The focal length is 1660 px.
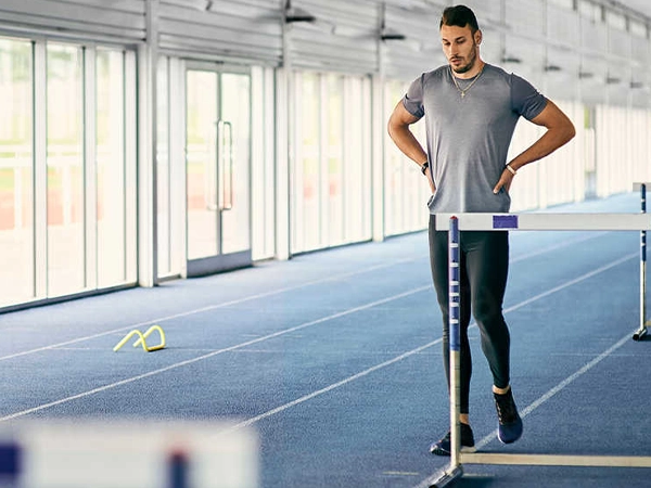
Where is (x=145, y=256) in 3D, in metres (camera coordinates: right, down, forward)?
(-1.78, 0.12, 16.44)

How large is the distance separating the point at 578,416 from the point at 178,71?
9957 mm

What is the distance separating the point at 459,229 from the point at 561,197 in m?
31.9

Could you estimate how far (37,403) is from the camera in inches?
349

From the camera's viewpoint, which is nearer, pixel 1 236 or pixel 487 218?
pixel 487 218

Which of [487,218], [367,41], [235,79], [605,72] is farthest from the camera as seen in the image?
[605,72]

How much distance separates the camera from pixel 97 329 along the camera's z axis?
12.6m

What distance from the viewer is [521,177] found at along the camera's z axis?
34.1m

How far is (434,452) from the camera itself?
726cm

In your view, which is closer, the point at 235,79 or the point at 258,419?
the point at 258,419

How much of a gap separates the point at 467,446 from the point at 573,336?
4.81 meters

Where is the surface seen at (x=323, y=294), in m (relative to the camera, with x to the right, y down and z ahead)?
(-0.02, 0.47, 15.47)

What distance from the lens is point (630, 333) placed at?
12.1 metres

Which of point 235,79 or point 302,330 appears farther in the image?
point 235,79

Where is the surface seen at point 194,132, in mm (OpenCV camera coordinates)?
(-1425, -1213, 18042)

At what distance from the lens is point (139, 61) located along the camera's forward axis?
16294 mm

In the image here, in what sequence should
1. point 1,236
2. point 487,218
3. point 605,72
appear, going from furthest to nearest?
point 605,72
point 1,236
point 487,218

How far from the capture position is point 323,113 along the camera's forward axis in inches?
889

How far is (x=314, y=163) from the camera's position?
22381 mm

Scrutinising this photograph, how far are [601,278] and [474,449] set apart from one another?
1000 centimetres

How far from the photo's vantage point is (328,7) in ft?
70.9

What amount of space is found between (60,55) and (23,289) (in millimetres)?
2131

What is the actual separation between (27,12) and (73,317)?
2.60 m
